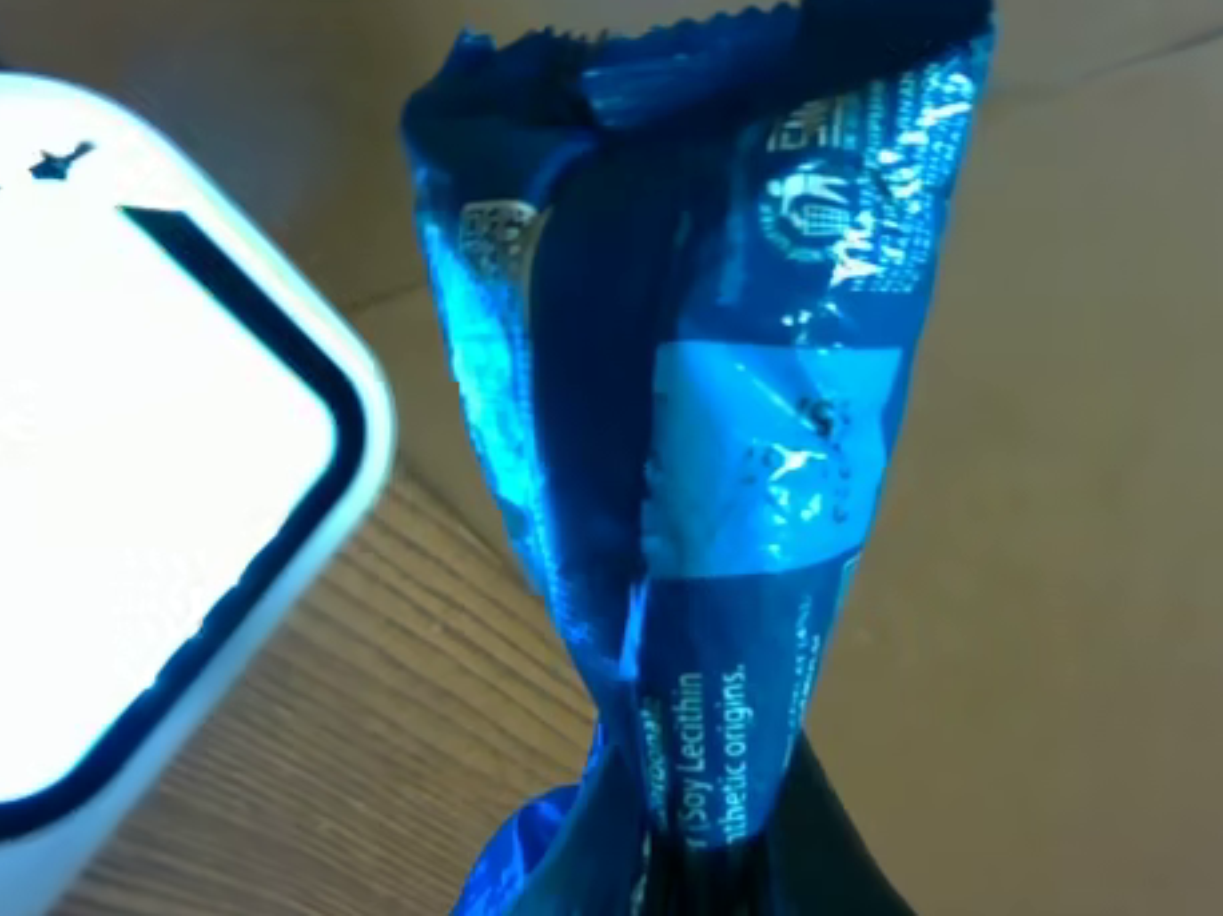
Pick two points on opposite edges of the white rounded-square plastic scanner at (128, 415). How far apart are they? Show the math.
Physical size ~ 10.6 cm
Edge pixels: (128, 113), (128, 813)
Size in the image = 813 - 113 = 700 px
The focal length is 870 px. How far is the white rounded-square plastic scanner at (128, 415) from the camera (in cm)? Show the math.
Distance = focal length * physical size / size in the image = 870 * 10.6 / 700 = 13.2 cm
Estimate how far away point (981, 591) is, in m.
0.298
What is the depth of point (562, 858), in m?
0.061
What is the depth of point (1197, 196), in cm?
17.5
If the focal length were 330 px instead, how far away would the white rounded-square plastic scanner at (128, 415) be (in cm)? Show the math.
Distance = focal length * physical size / size in the image = 330 * 10.6 / 700 = 5.0 cm
